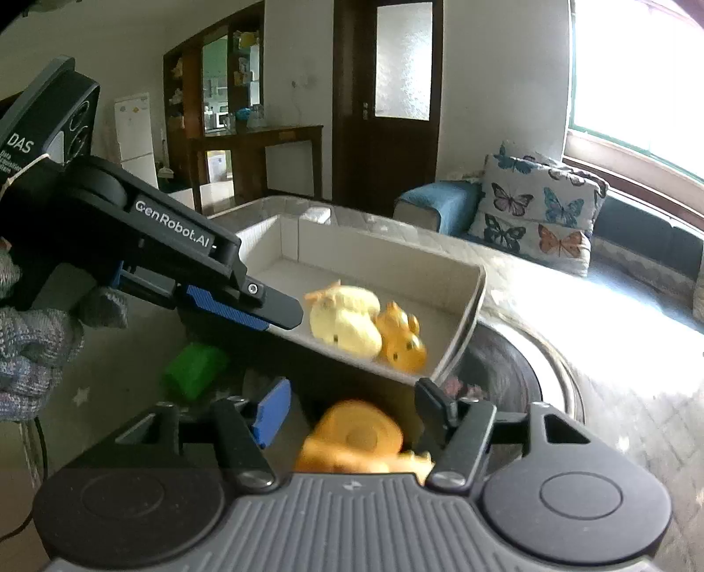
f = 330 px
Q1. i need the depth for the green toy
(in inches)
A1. 9.2

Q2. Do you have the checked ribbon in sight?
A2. no

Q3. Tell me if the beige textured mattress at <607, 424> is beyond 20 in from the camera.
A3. not in frame

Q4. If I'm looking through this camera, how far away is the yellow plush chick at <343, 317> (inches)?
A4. 10.2

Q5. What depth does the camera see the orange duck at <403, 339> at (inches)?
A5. 9.8

